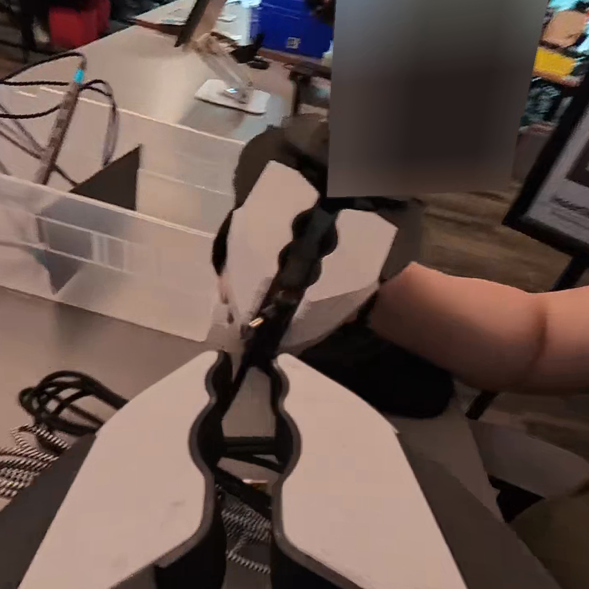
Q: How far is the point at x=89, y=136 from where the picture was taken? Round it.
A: About 50 cm from the camera.
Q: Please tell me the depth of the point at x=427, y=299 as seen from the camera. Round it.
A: Somewhere near 37 cm.
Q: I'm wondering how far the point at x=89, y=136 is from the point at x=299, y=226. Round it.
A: Roughly 39 cm in a straight line.
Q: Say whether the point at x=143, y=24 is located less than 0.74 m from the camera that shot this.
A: no
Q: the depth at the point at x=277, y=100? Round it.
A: The depth is 132 cm.
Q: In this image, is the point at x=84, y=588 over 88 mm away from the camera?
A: no
